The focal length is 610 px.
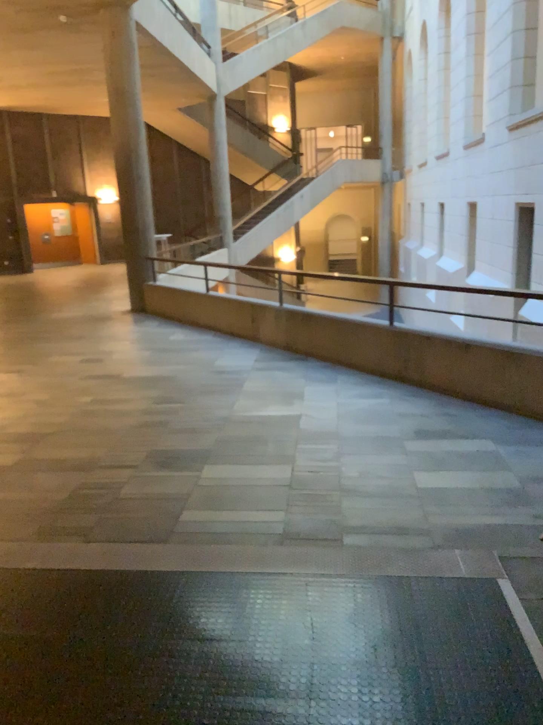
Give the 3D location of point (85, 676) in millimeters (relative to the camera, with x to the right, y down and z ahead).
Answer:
(-663, 1151, 2168)

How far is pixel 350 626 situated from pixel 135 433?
269 cm

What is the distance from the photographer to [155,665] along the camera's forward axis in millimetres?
2211

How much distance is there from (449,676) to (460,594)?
1.65 ft

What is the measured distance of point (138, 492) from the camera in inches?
145

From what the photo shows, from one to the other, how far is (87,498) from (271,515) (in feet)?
3.73

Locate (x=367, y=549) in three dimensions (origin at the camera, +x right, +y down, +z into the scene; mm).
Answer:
(476, 951, 2963)

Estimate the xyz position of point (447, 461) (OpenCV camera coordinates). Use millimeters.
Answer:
(1146, 694, 3938)

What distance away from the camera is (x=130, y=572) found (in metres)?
2.84

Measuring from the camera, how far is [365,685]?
82.0 inches

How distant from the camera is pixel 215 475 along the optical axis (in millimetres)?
3885

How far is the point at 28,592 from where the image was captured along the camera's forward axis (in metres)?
2.71

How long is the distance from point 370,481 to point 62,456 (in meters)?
2.16

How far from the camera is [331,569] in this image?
110 inches

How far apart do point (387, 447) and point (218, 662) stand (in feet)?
7.52

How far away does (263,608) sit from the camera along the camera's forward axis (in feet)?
8.26

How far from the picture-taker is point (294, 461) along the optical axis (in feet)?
13.3
